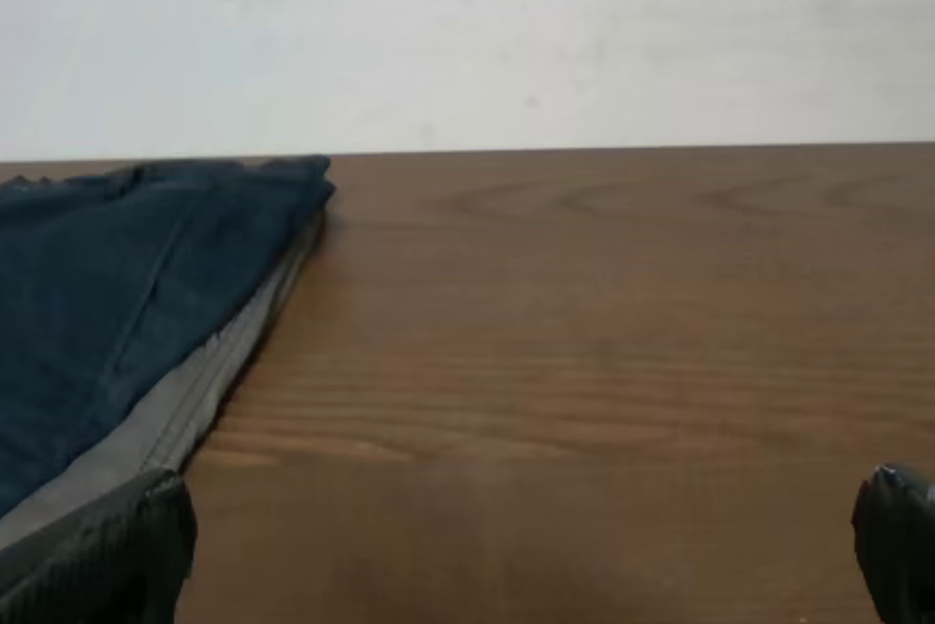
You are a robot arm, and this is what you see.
The black garment at (27, 301) is at a depth of 34cm.
The left-right offset of the black garment at (27, 301) with respect to the end effector is 24cm to the left.
